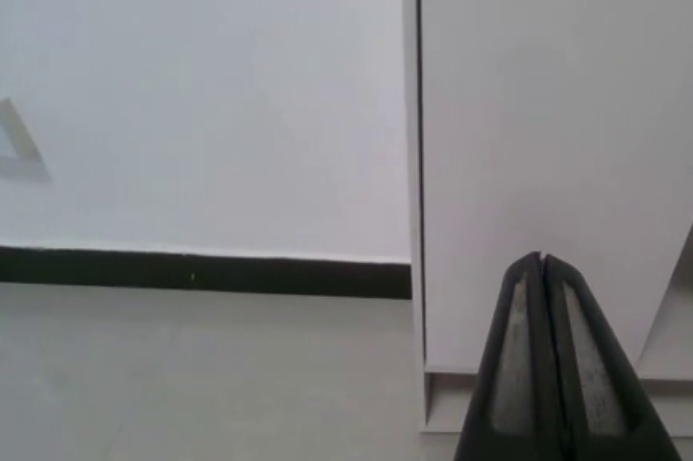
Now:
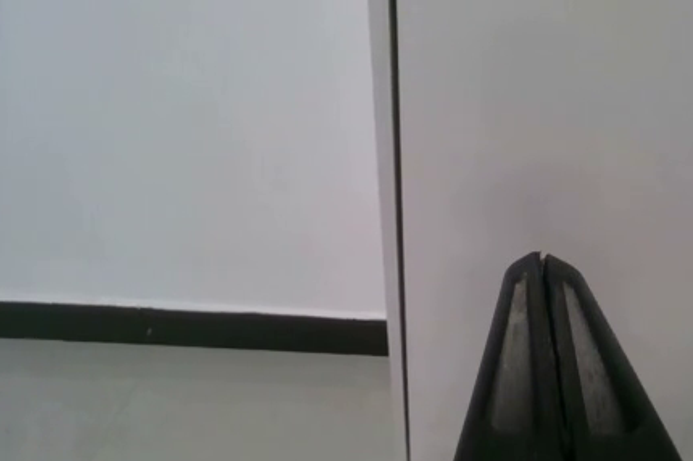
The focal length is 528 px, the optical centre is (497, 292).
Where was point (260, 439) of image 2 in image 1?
[294, 364]
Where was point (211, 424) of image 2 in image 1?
[251, 353]
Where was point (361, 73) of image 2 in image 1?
[383, 35]
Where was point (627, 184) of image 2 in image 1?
[595, 89]
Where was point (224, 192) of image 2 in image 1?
[263, 144]
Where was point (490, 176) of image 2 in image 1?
[495, 83]
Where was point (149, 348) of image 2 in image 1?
[191, 293]
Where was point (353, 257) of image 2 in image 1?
[373, 203]
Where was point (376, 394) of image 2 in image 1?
[393, 327]
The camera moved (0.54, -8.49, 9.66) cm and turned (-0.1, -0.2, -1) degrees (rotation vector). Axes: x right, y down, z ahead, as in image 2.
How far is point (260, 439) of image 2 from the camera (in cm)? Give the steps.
In image 1: (294, 364)
Lens distortion: small
Without the rotation = (294, 364) rotated by (0.1, 0.2, 1) degrees = (295, 359)
Parallax in y = 359 - 439 = -80 px
Pixels from centre = 359 - 292 = 67 px
Depth = (focal length * move down - pixels from centre * move ahead) / parallax = (528 * (-8.49) - 67 * 9.66) / (-80) = (-4482.72 - 647.22) / (-80) = -5129.94 / (-80) = 64.1 cm
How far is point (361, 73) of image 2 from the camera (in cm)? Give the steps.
In image 1: (383, 35)
Lens distortion: small
Without the rotation = (383, 35) rotated by (0.1, 0.2, 1) degrees = (389, 32)
Parallax in y = 32 - 73 = -41 px
Pixels from centre = 32 - 292 = -260 px
Depth = (focal length * move down - pixels from centre * move ahead) / parallax = (528 * (-8.49) - (-260) * 9.66) / (-41) = (-4482.72 - (-2511.6)) / (-41) = -1971.12 / (-41) = 48.1 cm
